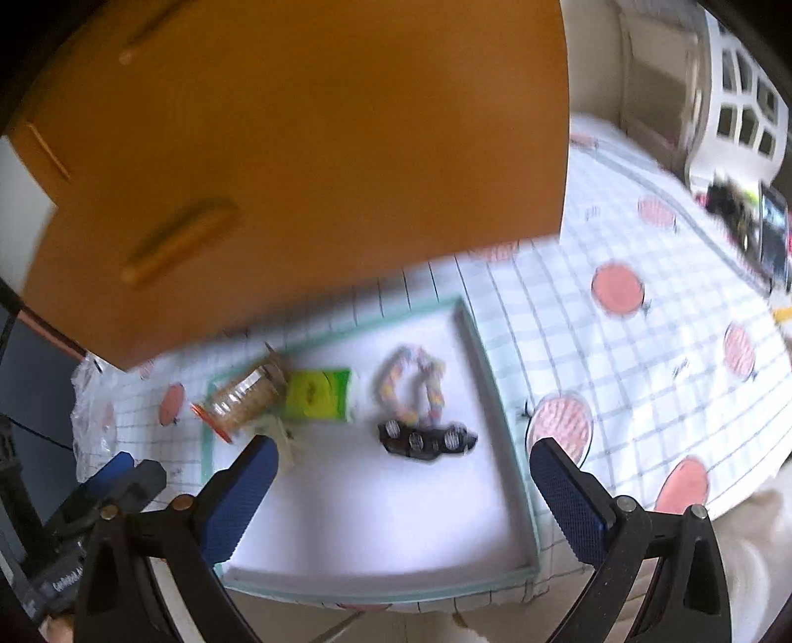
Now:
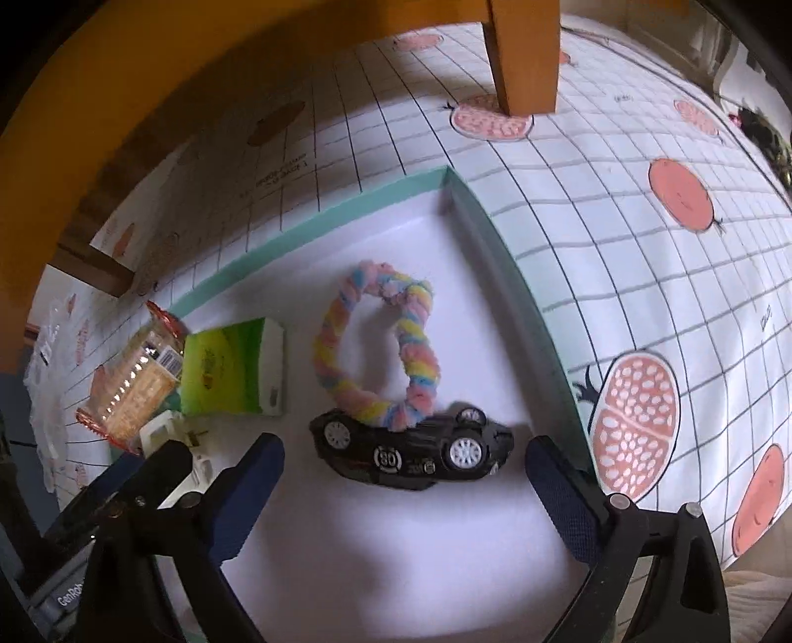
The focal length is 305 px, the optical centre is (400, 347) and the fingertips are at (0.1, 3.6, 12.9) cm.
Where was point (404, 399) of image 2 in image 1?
[427, 415]
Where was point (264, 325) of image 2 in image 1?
[351, 373]
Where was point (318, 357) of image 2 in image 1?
[384, 392]
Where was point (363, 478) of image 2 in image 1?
[401, 453]
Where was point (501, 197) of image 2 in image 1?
[489, 308]
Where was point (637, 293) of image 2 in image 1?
[567, 362]
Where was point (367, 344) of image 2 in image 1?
[411, 388]
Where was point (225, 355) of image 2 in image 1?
[324, 386]
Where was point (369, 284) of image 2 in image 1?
[413, 359]
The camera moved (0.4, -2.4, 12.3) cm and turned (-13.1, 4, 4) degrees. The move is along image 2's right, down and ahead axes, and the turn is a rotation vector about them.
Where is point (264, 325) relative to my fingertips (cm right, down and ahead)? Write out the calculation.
Match in image 1: (351, 373)
Lens distortion: too large to triangulate
Depth ≈ 13.7 cm
Right of the camera ≈ -6.6 cm
Down from the camera ≈ -1.1 cm
Offset = (right, down, depth) − fingertips = (-6.6, -1.1, 13.7) − (0.1, 3.6, 12.9) = (-6.7, -4.7, 0.8) cm
Between the fingers? no
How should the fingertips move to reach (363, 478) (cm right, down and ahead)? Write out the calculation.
Match in image 1: (401, 453)
Lens distortion: small
With the camera's turn undone = (401, 453) rotated by (13.1, -4, -4) degrees = (385, 380)
Shift in y = 380 − 478 = -98 px
Pixels from centre = 380 − 347 = 33 px
Depth = (focal length × move down − pixels from centre × move ahead) / shift = (305 × (-2.4) − 33 × 12.3) / (-98) = (-732 − 405.9) / (-98) = -1137.9 / (-98) = 11.6 cm
Right of the camera ≈ -1.5 cm
Down from the camera ≈ 5.4 cm
Offset = (right, down, depth) − fingertips = (-1.5, 5.4, 11.6) − (0.1, 3.6, 12.9) = (-1.6, 1.8, -1.3) cm
Between the fingers? maybe
